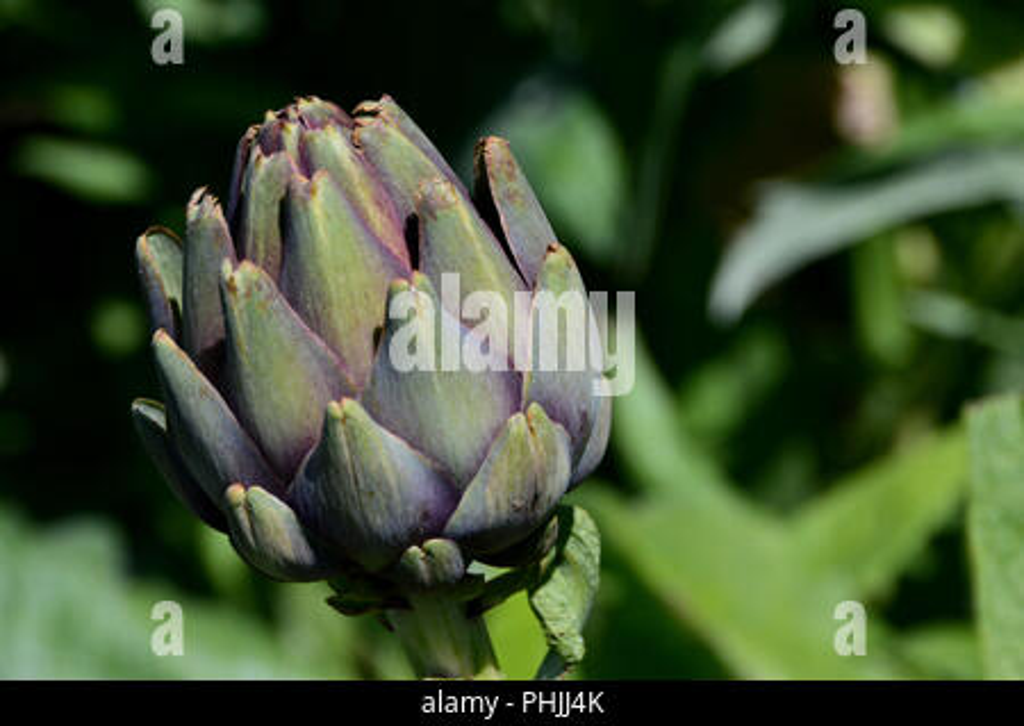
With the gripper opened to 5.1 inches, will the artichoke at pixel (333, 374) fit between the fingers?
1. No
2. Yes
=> 2. Yes
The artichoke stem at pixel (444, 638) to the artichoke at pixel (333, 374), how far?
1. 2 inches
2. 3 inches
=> 2. 3 inches
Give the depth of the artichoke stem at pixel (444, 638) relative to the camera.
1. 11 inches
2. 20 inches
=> 2. 20 inches
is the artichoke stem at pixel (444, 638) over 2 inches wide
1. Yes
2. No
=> 2. No
